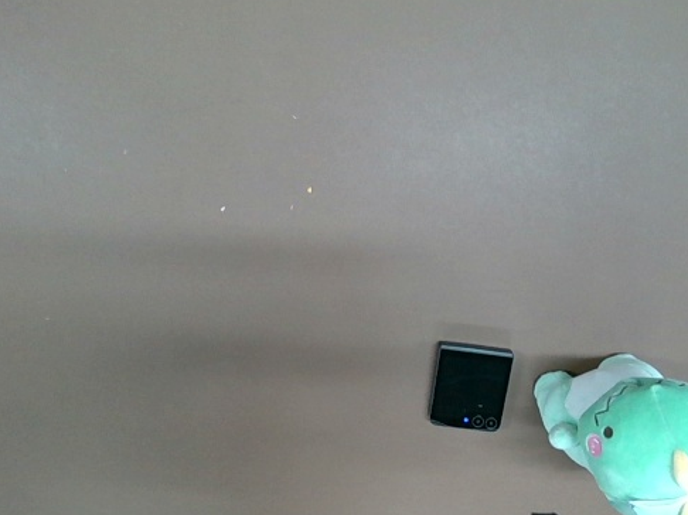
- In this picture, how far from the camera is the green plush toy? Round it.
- 37 cm
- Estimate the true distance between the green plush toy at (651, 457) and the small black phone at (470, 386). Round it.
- 19 cm
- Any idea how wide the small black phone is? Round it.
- 7 cm
